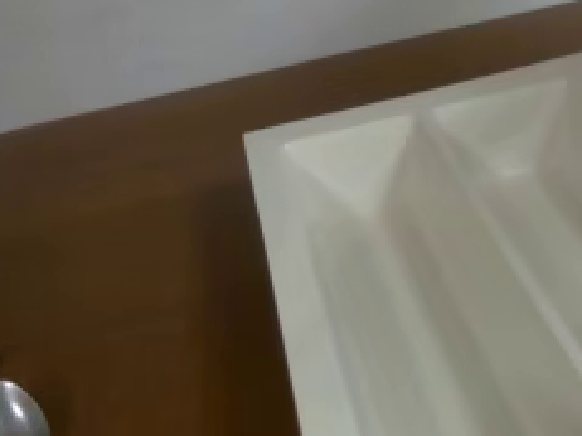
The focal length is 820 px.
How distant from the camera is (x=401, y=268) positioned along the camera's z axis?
15.54 inches

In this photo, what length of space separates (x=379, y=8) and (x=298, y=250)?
1.074 feet

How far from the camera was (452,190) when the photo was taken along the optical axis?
1.217 ft

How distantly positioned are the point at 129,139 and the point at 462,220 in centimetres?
29.1

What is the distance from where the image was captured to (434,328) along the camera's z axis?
35.7 cm

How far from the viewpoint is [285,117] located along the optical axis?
55.4cm

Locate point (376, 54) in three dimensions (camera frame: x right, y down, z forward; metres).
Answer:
(0.065, -0.123, 0.611)

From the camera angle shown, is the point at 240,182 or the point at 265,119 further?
the point at 265,119

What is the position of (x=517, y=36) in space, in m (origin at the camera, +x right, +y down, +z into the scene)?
(0.165, -0.132, 0.587)

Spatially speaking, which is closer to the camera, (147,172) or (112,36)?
(147,172)

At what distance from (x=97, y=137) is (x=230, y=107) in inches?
3.81

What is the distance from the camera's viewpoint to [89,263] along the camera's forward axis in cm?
45.5

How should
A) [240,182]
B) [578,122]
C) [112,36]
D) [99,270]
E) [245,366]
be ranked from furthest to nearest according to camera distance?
[112,36] > [240,182] > [99,270] > [578,122] > [245,366]

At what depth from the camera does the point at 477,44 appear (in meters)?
0.588

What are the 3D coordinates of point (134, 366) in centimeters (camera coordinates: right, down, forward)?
(-7.1, 6.8, 37.7)

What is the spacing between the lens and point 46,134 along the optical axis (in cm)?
60.7

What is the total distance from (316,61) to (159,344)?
0.302 meters

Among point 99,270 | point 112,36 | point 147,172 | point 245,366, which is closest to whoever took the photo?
point 245,366

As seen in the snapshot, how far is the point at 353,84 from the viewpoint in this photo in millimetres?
573

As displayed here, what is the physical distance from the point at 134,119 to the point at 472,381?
355 mm

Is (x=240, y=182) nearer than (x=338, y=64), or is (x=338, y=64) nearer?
(x=240, y=182)

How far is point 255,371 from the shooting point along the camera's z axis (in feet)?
1.174

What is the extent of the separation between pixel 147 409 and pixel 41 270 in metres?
0.142
